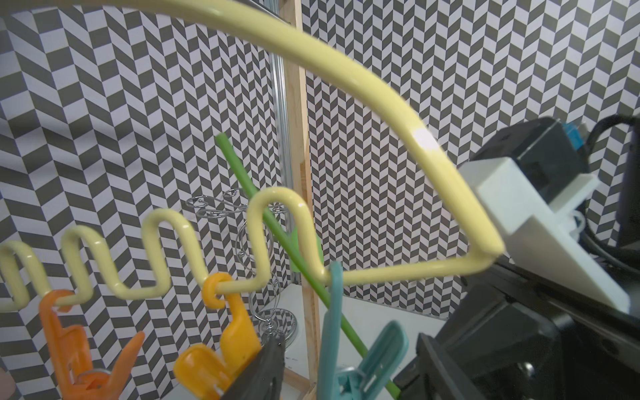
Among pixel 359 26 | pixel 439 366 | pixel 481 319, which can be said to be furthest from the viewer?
pixel 359 26

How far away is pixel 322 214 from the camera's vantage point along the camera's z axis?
73.5 cm

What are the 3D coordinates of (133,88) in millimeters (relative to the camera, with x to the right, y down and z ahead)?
(-330, -189, 360)

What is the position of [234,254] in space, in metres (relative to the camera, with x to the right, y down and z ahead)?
(-0.268, 0.097, 0.574)

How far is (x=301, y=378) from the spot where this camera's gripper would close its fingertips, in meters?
0.421

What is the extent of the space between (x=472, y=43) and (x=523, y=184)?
0.576 metres

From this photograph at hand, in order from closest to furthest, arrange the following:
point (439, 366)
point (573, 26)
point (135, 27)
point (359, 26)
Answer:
point (439, 366), point (135, 27), point (573, 26), point (359, 26)

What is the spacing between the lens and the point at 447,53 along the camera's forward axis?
1.696 feet

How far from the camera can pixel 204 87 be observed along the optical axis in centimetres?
46.3

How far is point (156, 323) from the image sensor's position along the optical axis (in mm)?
420

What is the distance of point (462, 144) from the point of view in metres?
0.551

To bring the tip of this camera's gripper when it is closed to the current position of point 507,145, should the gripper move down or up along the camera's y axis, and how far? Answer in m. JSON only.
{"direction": "up", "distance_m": 0.079}

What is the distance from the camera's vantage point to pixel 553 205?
0.096m

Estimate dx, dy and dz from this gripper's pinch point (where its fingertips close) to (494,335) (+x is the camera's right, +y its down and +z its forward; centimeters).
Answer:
(7.8, 0.6, 1.7)

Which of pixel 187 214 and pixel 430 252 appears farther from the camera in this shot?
pixel 430 252

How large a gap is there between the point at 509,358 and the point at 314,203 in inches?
25.80

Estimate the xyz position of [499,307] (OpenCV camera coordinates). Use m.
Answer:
(0.088, 0.047, 0.123)

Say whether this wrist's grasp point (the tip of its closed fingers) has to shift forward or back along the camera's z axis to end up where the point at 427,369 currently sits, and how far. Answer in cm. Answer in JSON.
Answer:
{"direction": "back", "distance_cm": 2.0}

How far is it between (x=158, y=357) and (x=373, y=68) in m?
0.765

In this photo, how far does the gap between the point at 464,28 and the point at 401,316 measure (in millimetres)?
666

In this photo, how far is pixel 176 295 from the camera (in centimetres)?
44.9

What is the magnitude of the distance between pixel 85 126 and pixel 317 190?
1.636ft

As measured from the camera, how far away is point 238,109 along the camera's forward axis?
1.799ft

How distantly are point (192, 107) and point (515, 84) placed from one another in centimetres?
68.1

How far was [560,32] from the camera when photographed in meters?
0.443

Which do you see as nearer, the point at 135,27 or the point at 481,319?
the point at 481,319

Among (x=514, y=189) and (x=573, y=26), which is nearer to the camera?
(x=514, y=189)
